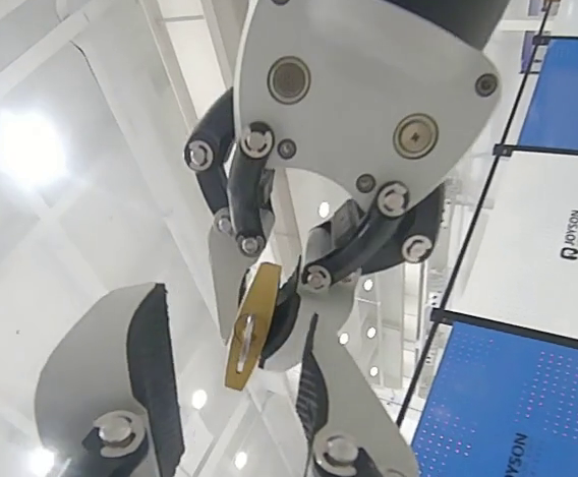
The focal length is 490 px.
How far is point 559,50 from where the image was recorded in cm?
417.3

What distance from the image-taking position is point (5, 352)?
7.658m

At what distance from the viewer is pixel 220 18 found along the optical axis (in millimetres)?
7927

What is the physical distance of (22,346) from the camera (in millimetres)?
7897

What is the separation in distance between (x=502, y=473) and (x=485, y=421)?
245 mm

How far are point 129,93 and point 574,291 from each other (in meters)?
7.928

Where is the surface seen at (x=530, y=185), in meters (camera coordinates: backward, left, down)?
(-3.189, -1.468, -0.311)

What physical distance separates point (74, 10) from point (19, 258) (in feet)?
13.146

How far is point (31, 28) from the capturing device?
25.279 ft

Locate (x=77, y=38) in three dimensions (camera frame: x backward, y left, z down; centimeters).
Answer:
(-799.8, 332.6, -315.1)

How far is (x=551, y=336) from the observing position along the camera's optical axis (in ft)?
7.947

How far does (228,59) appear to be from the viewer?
7997mm

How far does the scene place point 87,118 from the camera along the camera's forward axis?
842.2 centimetres

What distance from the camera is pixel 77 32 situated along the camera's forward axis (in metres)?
7.954

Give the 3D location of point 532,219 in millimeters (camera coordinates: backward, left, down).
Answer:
(-2987, -1403, -103)
